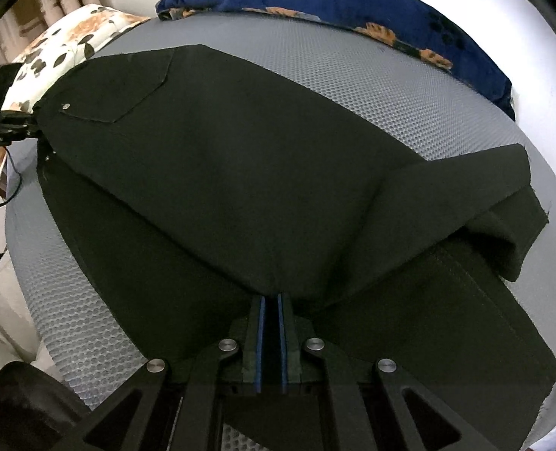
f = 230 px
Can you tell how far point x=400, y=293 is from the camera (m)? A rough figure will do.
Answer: approximately 0.12m
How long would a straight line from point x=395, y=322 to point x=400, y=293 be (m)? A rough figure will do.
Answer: approximately 0.02m
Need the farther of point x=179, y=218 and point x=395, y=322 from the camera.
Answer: point x=179, y=218
